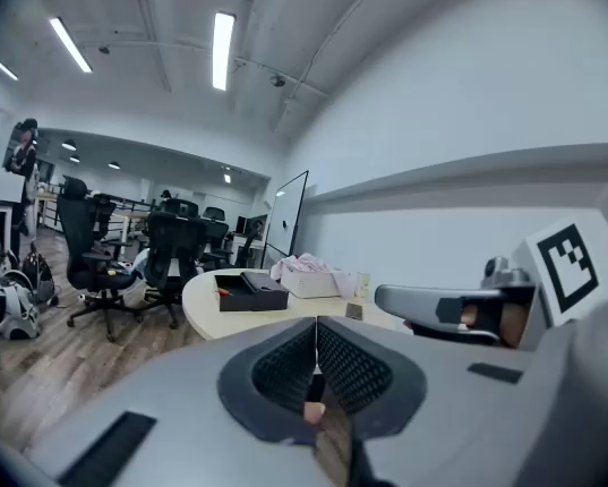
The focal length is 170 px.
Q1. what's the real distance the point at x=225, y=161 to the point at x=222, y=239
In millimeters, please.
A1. around 1609 mm

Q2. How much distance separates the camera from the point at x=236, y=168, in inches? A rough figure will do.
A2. around 124 in

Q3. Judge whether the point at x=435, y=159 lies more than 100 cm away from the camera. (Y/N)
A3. N

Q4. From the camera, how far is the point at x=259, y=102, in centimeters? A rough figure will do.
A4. around 249 cm

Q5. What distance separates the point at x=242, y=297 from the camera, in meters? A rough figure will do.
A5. around 0.56 m

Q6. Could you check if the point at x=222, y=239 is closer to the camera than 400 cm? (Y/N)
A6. Y

